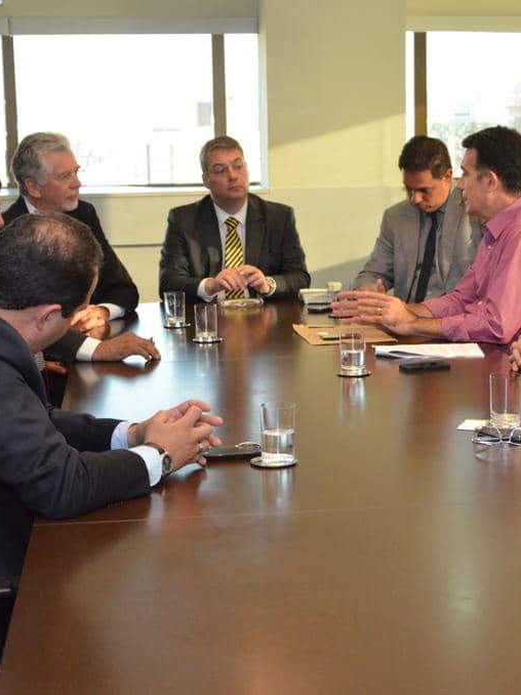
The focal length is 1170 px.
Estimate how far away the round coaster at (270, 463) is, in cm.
236.1
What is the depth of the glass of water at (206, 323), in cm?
412.1
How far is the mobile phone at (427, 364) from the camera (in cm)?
340.0
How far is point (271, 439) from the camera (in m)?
2.359
